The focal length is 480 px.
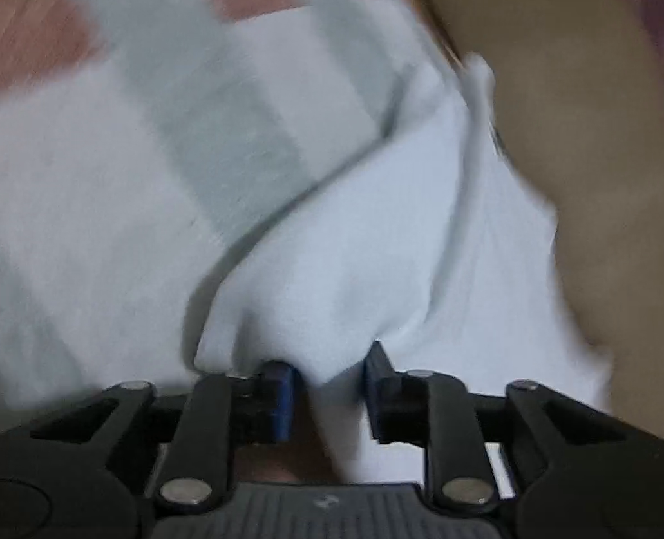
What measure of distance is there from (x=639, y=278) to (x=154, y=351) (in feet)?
1.483

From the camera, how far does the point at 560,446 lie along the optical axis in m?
0.069

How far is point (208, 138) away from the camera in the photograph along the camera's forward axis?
166 mm

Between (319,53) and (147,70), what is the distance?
10.8cm

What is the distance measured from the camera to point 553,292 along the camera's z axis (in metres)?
0.410

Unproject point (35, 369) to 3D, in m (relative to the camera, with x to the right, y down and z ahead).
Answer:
(-0.077, 0.027, 0.107)

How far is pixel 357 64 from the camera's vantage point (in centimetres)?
25.5

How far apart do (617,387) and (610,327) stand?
0.288 ft

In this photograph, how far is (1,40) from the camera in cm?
10.8

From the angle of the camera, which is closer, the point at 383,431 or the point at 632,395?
the point at 383,431

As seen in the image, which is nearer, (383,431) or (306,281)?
(383,431)

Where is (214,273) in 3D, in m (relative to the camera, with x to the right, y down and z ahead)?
(-0.039, 0.001, 0.157)

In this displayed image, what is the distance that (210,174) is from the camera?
0.164 metres

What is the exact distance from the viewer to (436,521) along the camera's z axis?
0.185 feet

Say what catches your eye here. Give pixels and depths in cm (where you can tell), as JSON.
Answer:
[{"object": "bed", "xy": [596, 113], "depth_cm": 36.0}, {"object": "white garment", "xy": [370, 255]}]

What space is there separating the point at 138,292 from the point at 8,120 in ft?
0.213

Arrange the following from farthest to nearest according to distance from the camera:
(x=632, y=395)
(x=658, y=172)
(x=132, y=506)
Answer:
1. (x=632, y=395)
2. (x=658, y=172)
3. (x=132, y=506)

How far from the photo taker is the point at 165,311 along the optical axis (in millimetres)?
141
